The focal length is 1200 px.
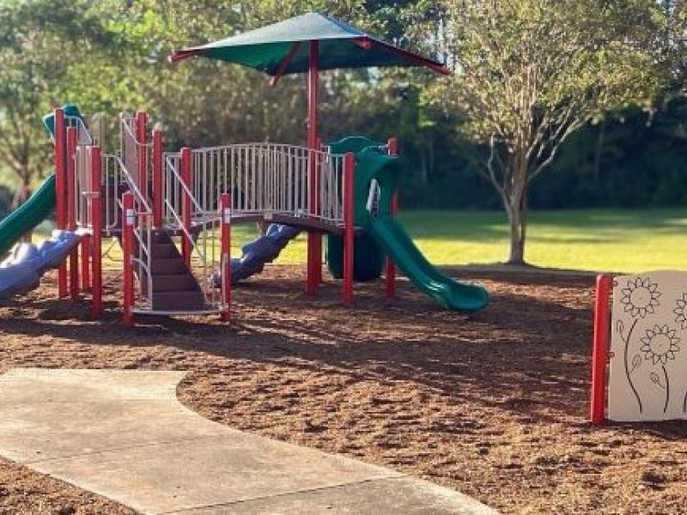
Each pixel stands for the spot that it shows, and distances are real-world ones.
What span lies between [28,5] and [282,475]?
2607 cm

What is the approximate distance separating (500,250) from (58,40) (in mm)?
12444

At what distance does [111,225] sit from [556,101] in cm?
862

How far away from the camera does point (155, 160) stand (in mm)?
13023

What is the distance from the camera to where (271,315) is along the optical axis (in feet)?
43.3

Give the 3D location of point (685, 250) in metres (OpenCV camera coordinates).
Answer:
(7.86, -0.17, 27.52)

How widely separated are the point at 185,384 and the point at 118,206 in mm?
4893

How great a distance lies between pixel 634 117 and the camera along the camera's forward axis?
4672 centimetres

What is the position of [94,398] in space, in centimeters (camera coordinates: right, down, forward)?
(-173, 98, 832)

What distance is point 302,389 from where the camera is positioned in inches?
348

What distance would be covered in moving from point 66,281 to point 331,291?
3.44 m

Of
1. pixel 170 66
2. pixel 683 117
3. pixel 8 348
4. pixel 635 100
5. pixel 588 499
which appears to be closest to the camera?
pixel 588 499

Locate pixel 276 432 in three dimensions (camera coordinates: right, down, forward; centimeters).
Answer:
(-42, 108, 741)

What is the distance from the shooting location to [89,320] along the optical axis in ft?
41.0

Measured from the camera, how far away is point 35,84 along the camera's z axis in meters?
31.1

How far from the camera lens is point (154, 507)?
5.66 m

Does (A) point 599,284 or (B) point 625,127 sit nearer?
(A) point 599,284

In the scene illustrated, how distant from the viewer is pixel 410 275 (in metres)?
13.7

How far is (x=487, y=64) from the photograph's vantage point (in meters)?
19.8

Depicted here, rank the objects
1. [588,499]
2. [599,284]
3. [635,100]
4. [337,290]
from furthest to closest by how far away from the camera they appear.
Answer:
[635,100], [337,290], [599,284], [588,499]

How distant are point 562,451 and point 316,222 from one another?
7.69 metres

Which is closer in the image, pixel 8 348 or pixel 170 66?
pixel 8 348

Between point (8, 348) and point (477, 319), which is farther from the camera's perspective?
point (477, 319)
